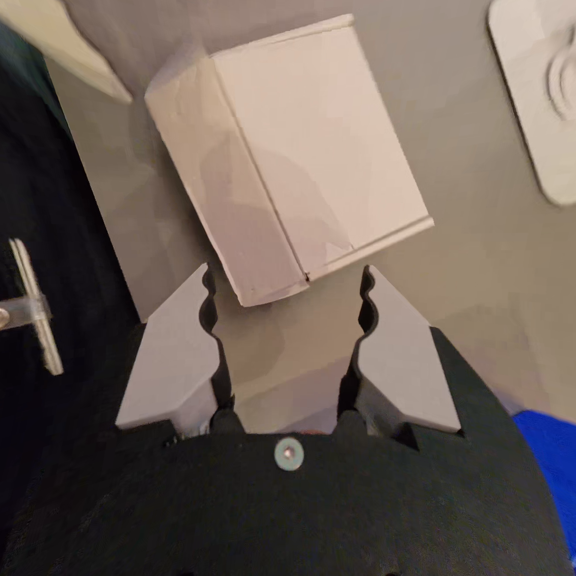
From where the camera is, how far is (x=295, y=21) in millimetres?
216

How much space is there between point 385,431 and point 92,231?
23.3cm

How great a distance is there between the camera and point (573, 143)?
0.853 feet

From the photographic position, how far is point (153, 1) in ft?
0.64

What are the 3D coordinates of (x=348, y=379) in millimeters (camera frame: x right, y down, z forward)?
(54, 81, 216)

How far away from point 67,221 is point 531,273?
42.9 cm

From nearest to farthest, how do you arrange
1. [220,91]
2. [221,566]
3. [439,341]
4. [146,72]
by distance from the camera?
1. [221,566]
2. [439,341]
3. [220,91]
4. [146,72]

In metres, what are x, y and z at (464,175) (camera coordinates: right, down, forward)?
(0.178, -0.113, 0.243)

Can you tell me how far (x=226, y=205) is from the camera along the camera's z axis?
0.531ft

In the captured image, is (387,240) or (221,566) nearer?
(221,566)

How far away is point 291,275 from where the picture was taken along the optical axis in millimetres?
160

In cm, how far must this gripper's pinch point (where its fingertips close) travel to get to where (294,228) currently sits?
2.5

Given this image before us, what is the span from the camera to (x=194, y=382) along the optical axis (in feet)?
0.22

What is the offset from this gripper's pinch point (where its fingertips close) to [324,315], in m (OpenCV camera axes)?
(0.032, 0.039, 0.065)

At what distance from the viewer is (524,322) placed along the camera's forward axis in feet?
0.82

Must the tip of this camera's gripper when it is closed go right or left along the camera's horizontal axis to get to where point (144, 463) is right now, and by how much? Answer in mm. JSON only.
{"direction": "left", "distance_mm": 29}

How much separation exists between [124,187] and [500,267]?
0.36 meters

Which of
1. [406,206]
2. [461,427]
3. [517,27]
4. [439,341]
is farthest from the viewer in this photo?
[517,27]

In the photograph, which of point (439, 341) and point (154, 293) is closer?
point (439, 341)

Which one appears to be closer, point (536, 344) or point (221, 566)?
point (221, 566)

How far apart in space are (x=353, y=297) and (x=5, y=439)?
0.26 metres

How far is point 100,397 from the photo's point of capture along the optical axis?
6.4 centimetres

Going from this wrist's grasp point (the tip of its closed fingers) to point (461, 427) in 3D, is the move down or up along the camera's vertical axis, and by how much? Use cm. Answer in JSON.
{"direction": "down", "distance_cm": 4.8}

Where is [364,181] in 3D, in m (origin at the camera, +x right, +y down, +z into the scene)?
(0.053, -0.073, 0.167)

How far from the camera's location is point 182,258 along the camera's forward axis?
0.654 feet

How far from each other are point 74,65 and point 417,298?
0.954ft

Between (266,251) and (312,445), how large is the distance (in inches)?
4.94
